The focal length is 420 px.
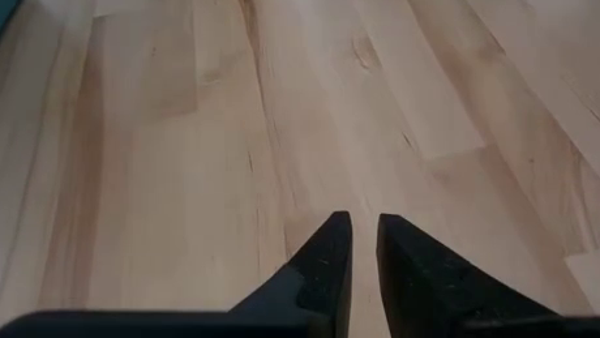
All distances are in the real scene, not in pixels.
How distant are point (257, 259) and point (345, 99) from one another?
12.9 centimetres

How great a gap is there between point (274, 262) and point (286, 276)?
0.164 meters

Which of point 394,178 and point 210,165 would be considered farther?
point 210,165

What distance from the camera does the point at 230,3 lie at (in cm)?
38.6

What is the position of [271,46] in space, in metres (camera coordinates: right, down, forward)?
(-0.022, -0.099, 0.342)

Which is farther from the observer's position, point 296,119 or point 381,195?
point 296,119

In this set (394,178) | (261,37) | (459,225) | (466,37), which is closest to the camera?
(459,225)

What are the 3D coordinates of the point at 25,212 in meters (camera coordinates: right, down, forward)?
(-0.171, 0.027, 0.276)

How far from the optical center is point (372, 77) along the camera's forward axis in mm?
306

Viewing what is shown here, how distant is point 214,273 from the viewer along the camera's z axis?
0.767ft

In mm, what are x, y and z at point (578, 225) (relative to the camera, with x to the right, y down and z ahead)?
(152, 31, 220)

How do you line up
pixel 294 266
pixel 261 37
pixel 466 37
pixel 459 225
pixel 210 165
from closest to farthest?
pixel 294 266
pixel 459 225
pixel 210 165
pixel 466 37
pixel 261 37

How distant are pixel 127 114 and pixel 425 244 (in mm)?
283

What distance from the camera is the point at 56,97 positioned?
338 mm

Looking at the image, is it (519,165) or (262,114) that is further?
(262,114)

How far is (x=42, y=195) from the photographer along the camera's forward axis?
28.3cm

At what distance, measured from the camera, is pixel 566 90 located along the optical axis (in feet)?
0.903

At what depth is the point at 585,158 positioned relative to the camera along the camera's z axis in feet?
0.796

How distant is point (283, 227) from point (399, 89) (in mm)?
131

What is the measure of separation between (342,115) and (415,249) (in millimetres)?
214

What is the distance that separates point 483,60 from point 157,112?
243 mm

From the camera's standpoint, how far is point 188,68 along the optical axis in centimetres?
33.8

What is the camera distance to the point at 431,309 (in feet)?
0.217
